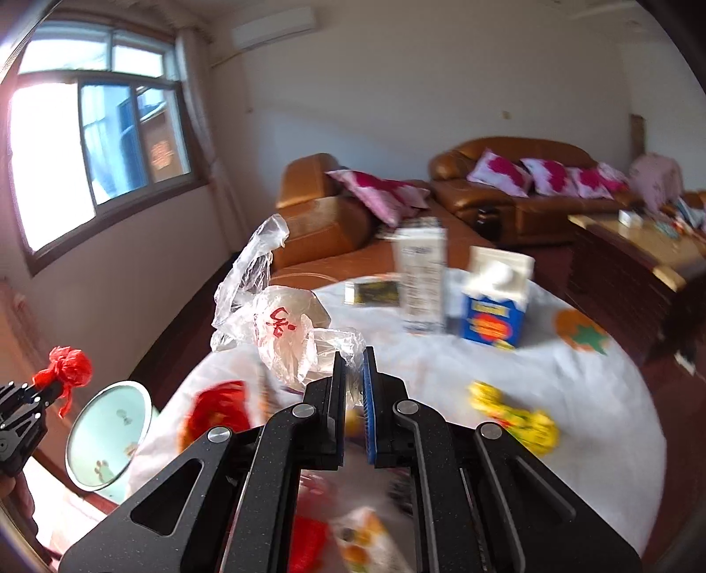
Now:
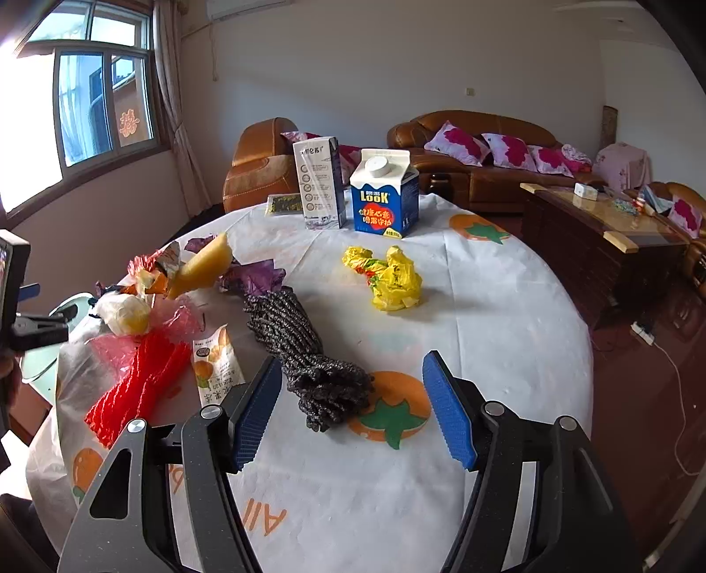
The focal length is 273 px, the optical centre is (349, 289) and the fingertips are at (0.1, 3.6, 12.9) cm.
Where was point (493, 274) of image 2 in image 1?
[602, 399]
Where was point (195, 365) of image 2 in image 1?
[344, 549]
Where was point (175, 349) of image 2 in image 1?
[312, 529]
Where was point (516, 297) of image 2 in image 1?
[621, 426]
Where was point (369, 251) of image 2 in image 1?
[500, 393]
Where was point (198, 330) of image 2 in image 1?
[329, 502]
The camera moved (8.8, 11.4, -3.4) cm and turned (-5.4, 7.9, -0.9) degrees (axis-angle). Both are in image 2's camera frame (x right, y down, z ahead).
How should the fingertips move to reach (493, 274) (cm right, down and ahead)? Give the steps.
In image 1: (602, 399)
Lens distortion: too large to triangulate
Depth: about 24.6 cm
Right of the camera: about 14.5 cm
Down from the camera: about -1.4 cm
Offset = (right, down, depth) - fingertips = (14.5, -1.4, 24.6) - (0.1, 3.6, 12.9) = (14.4, -5.0, 11.7) cm
Between the fingers? no
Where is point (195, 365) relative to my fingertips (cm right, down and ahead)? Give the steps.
In image 1: (344, 549)
Lens distortion: too large to triangulate
Depth: about 17.1 cm
Right of the camera: about -11.2 cm
Down from the camera: about 5.6 cm
Offset = (right, down, depth) - fingertips = (-11.2, 5.6, 17.1) - (0.1, 3.6, 12.9) = (-11.3, 2.0, 4.2) cm
Between the fingers? no
